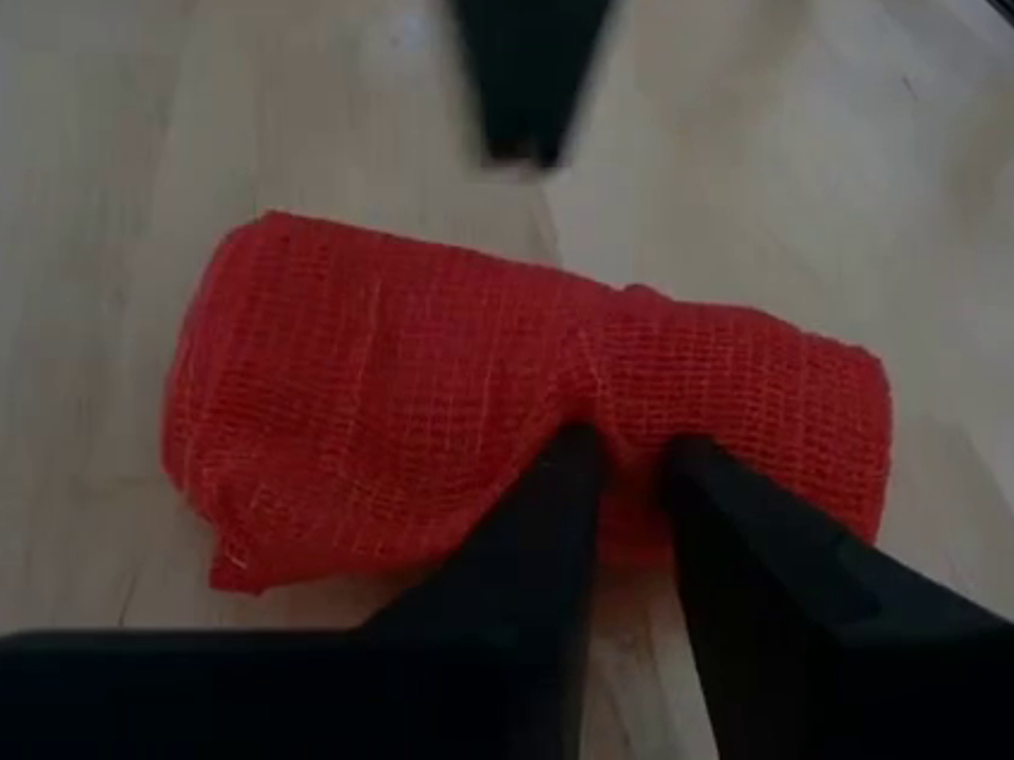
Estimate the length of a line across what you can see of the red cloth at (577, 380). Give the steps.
Actual size: about 10.8 cm
Endpoints: (165, 408), (878, 361)
Size in the image = sqrt((878 - 165)^2 + (408 - 361)^2) = 715 px
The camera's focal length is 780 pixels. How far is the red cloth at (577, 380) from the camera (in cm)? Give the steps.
Distance from the camera = focal length * actual size / size in the image = 780 * 10.8 / 715 = 11.8 cm
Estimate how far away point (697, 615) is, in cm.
8.9
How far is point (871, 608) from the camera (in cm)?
6.1
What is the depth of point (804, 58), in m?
0.27
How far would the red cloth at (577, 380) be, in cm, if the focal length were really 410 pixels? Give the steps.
Distance from the camera = focal length * actual size / size in the image = 410 * 10.8 / 715 = 6.2 cm
